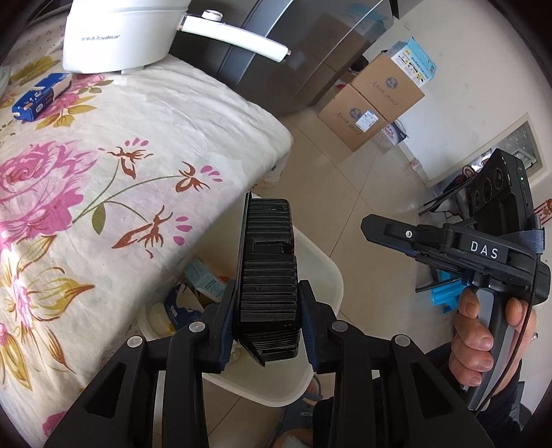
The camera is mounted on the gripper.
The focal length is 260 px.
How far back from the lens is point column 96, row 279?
It's roughly 0.113 meters from the lens.

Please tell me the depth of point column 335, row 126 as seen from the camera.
Looks like 1.210 meters.

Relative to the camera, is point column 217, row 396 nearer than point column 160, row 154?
No.

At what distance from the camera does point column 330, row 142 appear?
Its depth is about 1.099 meters.

